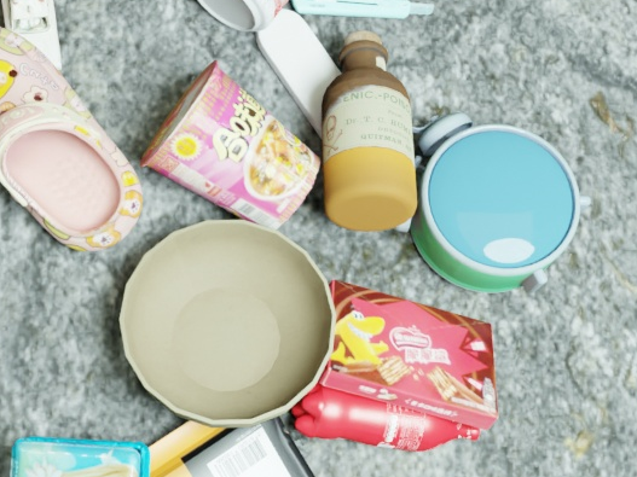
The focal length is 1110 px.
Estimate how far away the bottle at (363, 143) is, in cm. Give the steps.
Endpoints: (363, 31), (372, 231)
True size ≈ 15.3 cm
Size in pixels = sqrt((372 - 363)^2 + (231 - 31)^2) = 200 px
Distance from the camera = focal length * true size / size in pixels = 1110 * 15.3 / 200 = 84.9 cm
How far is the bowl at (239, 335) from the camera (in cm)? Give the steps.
Endpoints: (118, 319), (335, 319)
True size ≈ 15.7 cm
Size in pixels = 335 - 118 = 217 px
Distance from the camera = focal length * true size / size in pixels = 1110 * 15.7 / 217 = 80.3 cm
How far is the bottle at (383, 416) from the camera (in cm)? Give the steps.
Endpoints: (292, 408), (479, 435)
True size ≈ 14.0 cm
Size in pixels = sqrt((479 - 292)^2 + (435 - 408)^2) = 189 px
Distance from the camera = focal length * true size / size in pixels = 1110 * 14.0 / 189 = 82.2 cm
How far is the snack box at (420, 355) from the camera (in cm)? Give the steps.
Endpoints: (331, 281), (491, 425)
True size ≈ 16.1 cm
Size in pixels = sqrt((491 - 331)^2 + (425 - 281)^2) = 215 px
Distance from the camera = focal length * true size / size in pixels = 1110 * 16.1 / 215 = 83.1 cm
